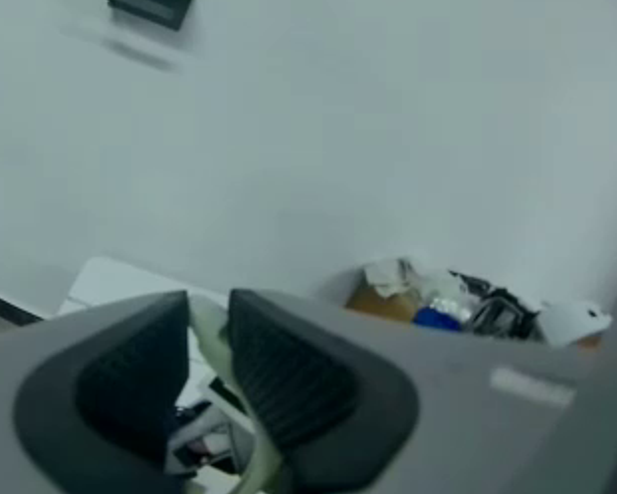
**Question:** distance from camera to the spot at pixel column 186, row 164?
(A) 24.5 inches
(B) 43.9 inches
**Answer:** A

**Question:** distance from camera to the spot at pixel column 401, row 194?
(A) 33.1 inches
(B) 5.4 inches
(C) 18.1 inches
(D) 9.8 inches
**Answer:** A

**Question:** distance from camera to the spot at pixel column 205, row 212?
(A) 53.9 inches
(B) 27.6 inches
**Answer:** B

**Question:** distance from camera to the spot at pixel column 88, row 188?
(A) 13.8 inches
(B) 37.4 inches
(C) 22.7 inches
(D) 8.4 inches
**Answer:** C

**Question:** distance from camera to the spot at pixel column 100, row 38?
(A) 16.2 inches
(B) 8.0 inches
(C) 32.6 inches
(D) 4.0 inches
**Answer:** A

